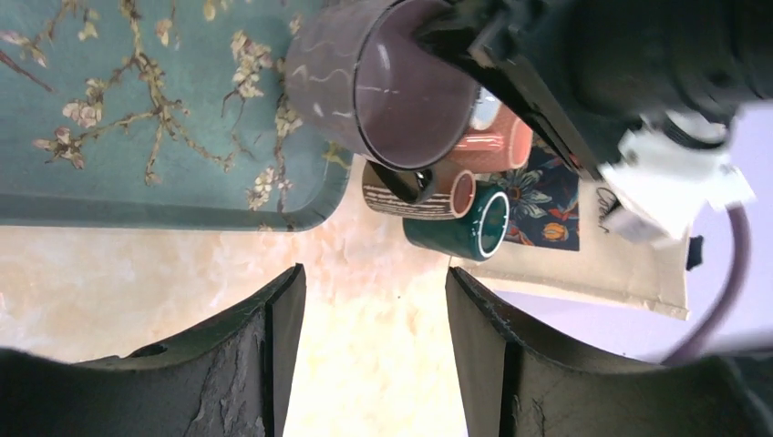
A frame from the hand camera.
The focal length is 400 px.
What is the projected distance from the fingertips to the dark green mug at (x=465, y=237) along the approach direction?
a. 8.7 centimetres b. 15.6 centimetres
b. 15.6 centimetres
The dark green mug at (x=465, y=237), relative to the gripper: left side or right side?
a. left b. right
b. right
